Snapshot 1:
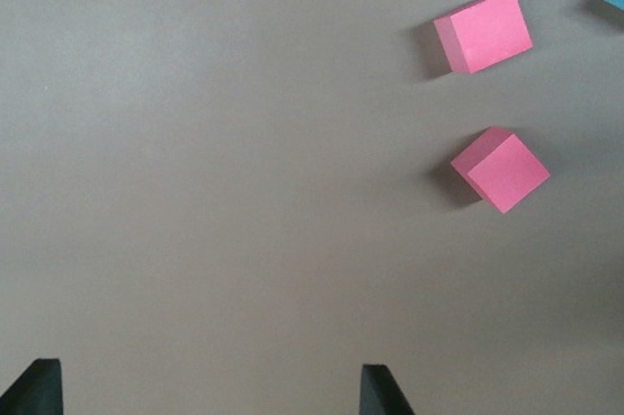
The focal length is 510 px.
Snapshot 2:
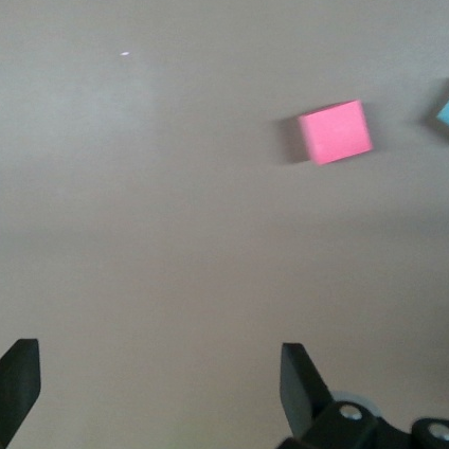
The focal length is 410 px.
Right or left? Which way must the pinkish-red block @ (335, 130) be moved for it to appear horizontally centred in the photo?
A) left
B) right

A

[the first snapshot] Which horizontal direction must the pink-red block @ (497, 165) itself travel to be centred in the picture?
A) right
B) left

B

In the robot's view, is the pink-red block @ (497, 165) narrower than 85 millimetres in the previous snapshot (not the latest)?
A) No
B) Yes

B

